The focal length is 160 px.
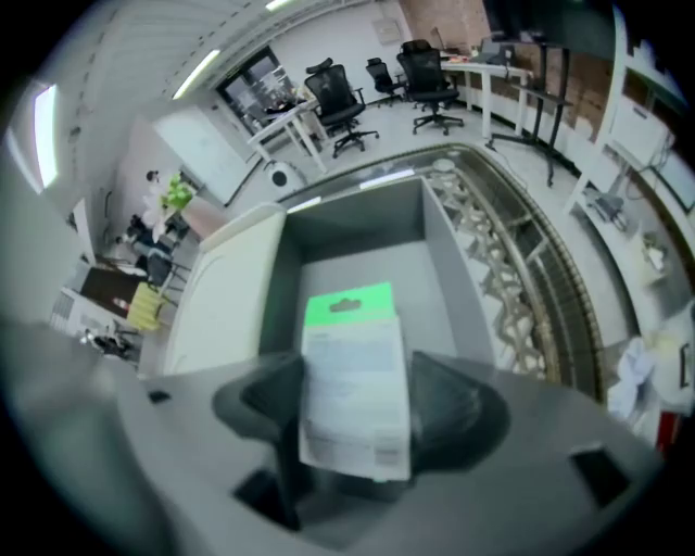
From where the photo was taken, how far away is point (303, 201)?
28.0cm

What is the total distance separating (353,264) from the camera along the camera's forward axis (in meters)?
0.155

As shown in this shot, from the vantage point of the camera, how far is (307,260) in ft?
0.562

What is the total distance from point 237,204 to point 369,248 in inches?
143.41

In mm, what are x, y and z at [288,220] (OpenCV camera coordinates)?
(-58, -47, 139)

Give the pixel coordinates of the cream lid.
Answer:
(224, 292)

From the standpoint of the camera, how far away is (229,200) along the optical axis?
291.0 cm

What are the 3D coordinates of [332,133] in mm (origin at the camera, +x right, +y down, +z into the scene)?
(-349, -2548, 2430)

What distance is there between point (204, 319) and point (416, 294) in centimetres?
18.1

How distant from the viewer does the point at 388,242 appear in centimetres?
15.1

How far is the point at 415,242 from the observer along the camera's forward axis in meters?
0.143

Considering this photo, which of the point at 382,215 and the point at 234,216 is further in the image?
the point at 234,216

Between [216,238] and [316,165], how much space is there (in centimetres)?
240.1

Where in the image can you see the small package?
(351,349)

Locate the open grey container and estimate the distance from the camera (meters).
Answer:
(358,212), 0.131 meters

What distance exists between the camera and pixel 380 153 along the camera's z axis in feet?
5.175

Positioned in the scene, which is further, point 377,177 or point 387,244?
point 377,177

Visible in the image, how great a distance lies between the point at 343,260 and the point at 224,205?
416.6cm

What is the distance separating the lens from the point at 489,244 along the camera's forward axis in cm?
13.4
